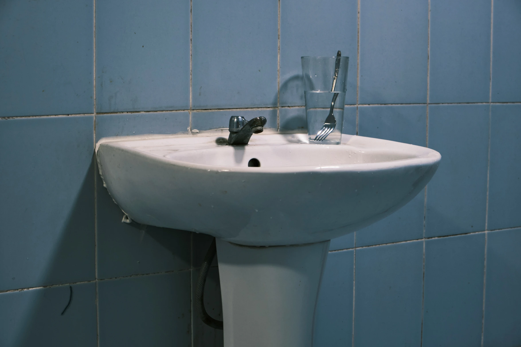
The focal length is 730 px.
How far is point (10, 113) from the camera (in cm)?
114.8
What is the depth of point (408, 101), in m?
1.427
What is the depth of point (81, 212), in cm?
120.2
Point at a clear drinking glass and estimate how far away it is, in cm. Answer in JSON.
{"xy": [323, 95], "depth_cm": 125.8}
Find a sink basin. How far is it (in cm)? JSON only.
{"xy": [265, 189], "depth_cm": 94.3}
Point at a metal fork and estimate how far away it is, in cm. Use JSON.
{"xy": [330, 117], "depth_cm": 126.4}
